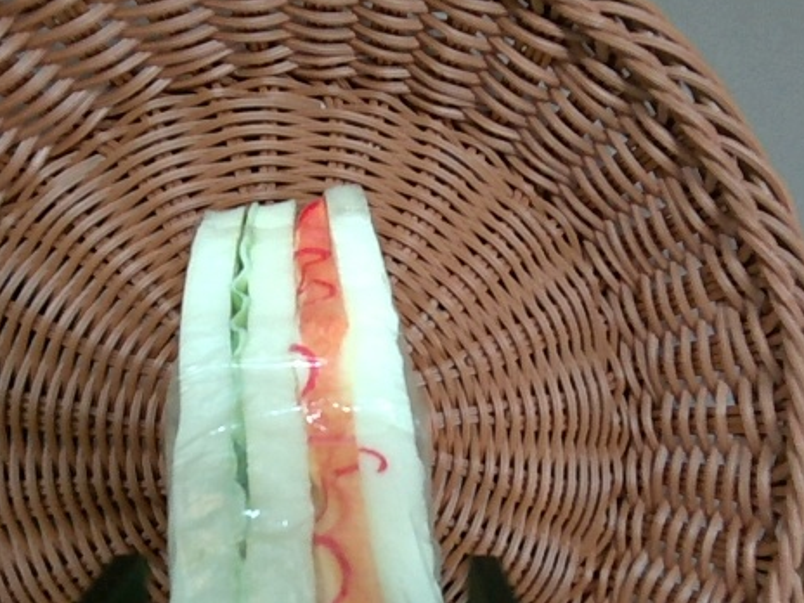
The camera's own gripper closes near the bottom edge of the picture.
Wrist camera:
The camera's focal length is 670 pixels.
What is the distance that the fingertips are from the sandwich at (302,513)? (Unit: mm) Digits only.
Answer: 40
